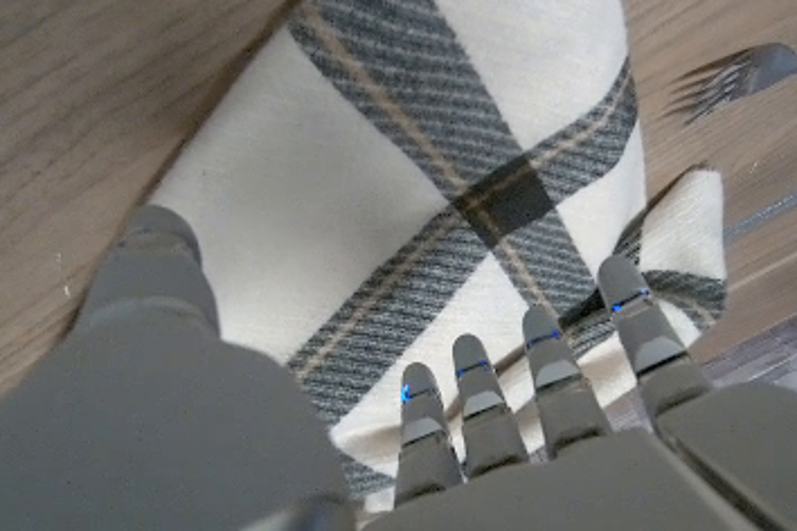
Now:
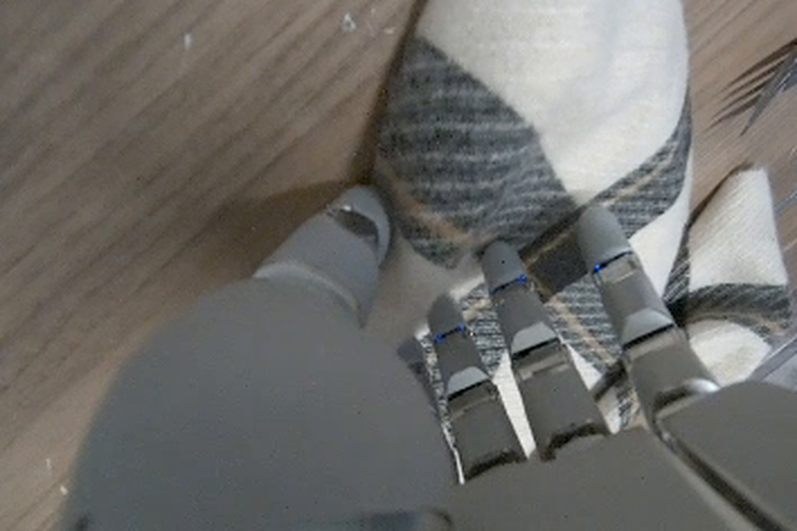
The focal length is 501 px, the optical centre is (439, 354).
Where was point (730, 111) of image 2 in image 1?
[680, 106]
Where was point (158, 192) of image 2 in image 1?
[172, 37]
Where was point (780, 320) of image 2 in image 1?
[712, 310]
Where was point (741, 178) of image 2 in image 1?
[696, 176]
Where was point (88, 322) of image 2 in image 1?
[106, 135]
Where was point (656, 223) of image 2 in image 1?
[596, 186]
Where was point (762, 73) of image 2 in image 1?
[710, 75]
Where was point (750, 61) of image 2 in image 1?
[698, 61]
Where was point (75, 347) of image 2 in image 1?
[93, 154]
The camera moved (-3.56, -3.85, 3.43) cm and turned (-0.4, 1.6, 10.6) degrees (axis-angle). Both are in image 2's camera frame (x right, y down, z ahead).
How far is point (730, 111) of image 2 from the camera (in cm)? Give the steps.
Match in image 1: (680, 106)
Lens distortion: small, but non-square pixels can throw off triangulation
Depth by eye: about 21.9 cm
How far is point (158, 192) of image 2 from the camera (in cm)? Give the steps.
Match in image 1: (172, 37)
Lens distortion: small, but non-square pixels can throw off triangulation
Depth by eye: about 11.3 cm
